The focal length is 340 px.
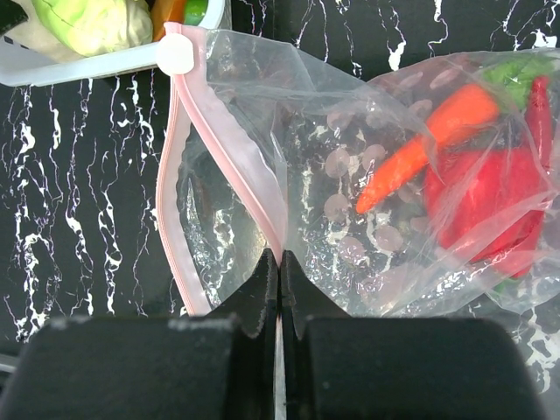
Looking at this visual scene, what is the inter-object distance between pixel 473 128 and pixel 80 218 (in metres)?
0.467

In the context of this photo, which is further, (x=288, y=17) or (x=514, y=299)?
(x=288, y=17)

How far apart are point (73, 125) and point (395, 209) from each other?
41.3cm

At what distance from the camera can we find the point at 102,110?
1.406ft

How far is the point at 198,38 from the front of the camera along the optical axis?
0.458ft

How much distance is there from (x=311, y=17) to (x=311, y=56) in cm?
4.1

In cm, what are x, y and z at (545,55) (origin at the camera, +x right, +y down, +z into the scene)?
(22.7, -13.7, 29.3)

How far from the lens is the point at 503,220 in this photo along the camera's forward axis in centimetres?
29.2

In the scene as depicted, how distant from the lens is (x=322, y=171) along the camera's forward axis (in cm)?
35.0

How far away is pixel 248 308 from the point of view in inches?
3.36

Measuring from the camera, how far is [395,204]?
331 millimetres

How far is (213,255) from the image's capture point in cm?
39.3

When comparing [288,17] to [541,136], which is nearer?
[541,136]

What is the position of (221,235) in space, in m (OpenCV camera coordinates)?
(-0.070, 0.025, 0.390)

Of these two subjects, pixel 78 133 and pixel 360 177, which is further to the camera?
pixel 78 133

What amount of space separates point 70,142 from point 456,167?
1.508ft

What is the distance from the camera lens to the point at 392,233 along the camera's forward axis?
335 millimetres

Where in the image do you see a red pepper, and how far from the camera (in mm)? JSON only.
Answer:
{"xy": [490, 197], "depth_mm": 295}

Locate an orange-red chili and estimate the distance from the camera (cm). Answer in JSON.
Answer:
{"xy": [420, 144], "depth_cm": 31.7}
